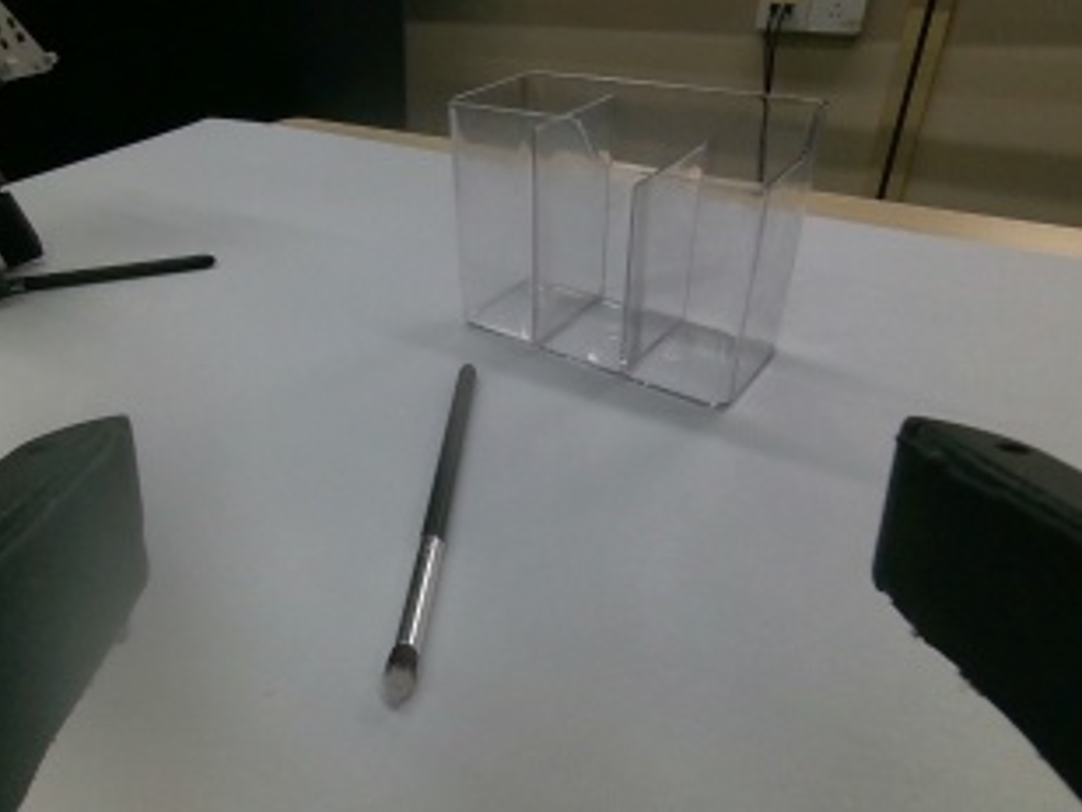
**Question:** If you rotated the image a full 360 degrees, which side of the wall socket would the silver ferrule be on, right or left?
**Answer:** left

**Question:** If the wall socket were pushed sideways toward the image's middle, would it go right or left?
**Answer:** left

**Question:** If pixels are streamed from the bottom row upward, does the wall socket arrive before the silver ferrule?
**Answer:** no

